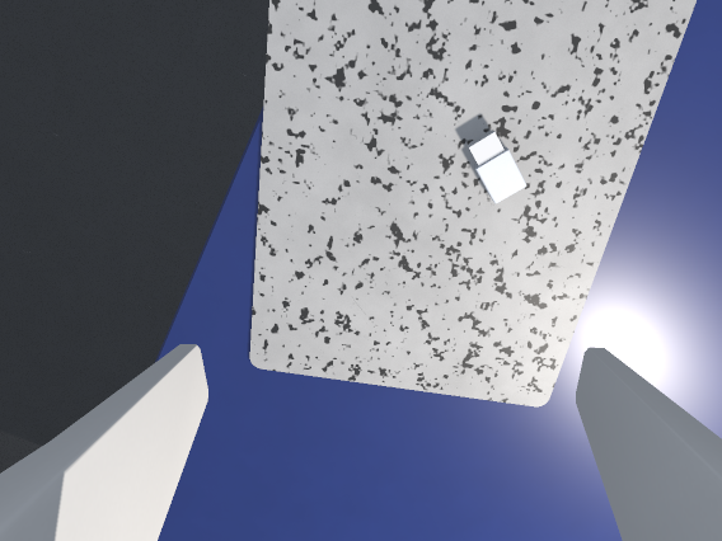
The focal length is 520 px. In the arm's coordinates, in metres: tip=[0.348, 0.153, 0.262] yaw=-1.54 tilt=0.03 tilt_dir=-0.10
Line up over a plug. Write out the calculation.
Plug: at (496, 166)
Where the gripper would land: (393, 138)
Error right in the picture ≈ 0.072 m
Error up in the picture ≈ -0.016 m
Picture right, in the arm's axes = (cos(yaw), sin(yaw)) = (cos(-1.54), sin(-1.54)) = (0.031, -1.000)
Picture up, in the arm's axes = (-sin(yaw), cos(yaw)) = (1.000, 0.031)
Move = error right × picture right + error up × picture up = 0.072 × (0.031, -1.000) + (-0.016) × (1.000, 0.031) = (-0.014, -0.072) m
Target = tip + move = (0.348, 0.153) + (-0.014, -0.072) = (0.334, 0.081) m
Length of the move = √((-0.014)² + (-0.072)²) = 0.073 m
Lined up before moving (within 0.02 m)? 0.073 ≥ 0.02, so no
